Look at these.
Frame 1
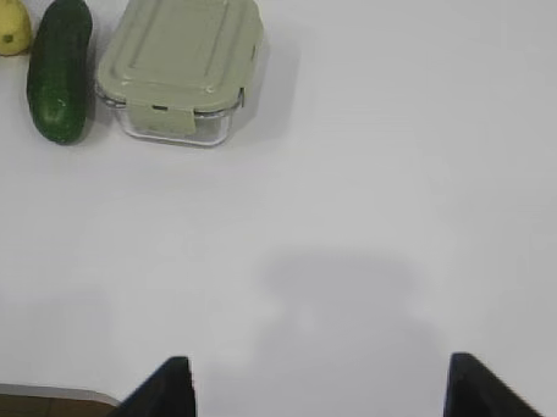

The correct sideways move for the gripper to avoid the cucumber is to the right.
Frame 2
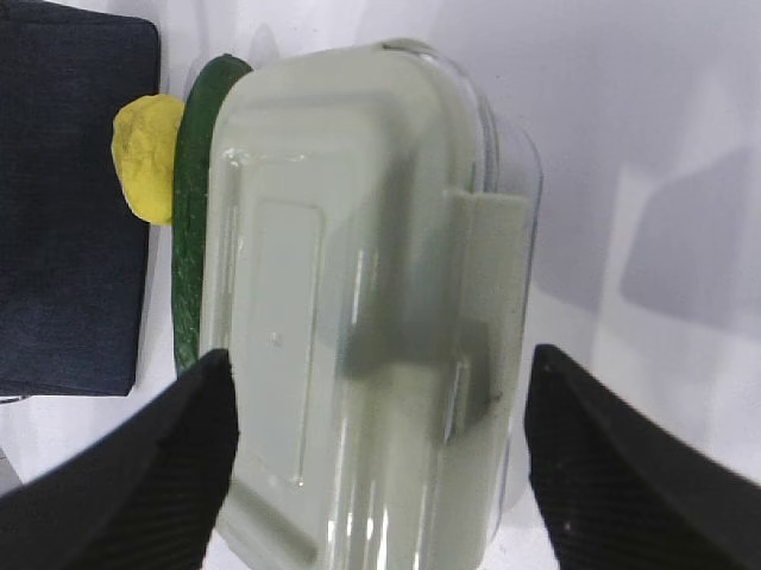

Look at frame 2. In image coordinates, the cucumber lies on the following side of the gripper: left.
